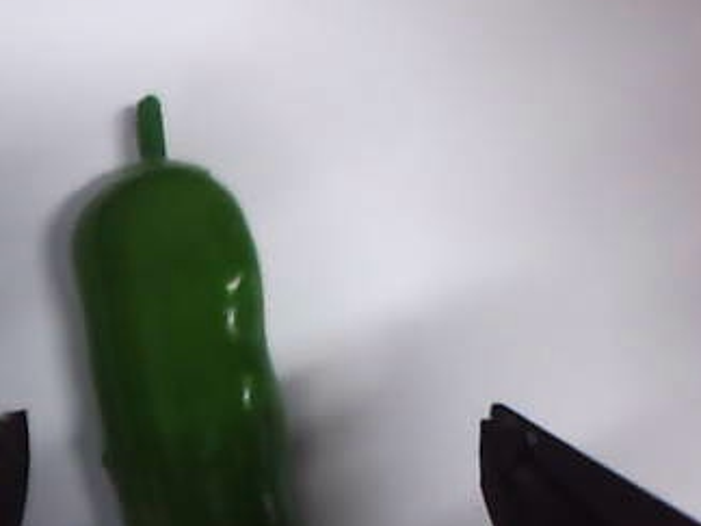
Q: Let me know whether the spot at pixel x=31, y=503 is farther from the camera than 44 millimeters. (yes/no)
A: yes
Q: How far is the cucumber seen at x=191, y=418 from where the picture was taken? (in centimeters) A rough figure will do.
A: 16
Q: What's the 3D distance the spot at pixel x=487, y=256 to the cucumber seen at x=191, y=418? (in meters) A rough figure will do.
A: 0.08
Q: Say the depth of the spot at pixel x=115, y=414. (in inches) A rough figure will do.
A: 7
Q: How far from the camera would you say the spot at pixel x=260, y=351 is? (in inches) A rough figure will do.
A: 7
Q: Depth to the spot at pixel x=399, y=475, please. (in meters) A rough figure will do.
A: 0.19
